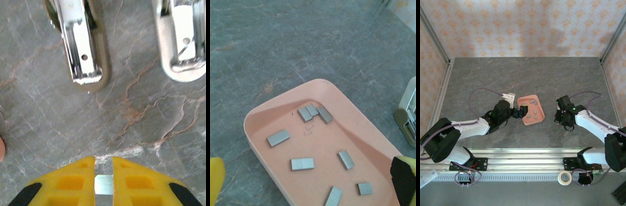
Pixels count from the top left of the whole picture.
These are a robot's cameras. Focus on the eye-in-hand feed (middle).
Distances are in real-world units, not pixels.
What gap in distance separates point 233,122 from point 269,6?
0.29 metres

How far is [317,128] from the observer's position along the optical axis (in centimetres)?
23.1

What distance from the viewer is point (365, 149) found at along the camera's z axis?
0.23 m

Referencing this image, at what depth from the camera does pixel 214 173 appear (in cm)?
8.4

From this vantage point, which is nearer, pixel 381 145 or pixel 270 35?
pixel 381 145

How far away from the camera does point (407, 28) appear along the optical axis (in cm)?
58.5

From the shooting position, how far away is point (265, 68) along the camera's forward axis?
263 millimetres

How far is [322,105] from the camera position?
0.25 metres

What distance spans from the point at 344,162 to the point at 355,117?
58mm

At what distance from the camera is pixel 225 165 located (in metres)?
0.17

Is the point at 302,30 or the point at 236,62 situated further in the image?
the point at 302,30

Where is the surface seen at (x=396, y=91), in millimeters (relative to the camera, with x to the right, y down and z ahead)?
(170, -23, 349)

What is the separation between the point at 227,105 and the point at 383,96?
26.8 centimetres

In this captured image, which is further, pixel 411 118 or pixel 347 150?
pixel 411 118

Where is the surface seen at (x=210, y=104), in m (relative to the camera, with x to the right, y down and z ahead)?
(-0.126, 0.002, 0.200)

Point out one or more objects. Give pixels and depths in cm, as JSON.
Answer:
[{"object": "salmon-pink tray", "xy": [262, 118], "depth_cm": 18.9}]

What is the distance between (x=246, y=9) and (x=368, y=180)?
374 mm

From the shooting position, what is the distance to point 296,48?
1.040 ft
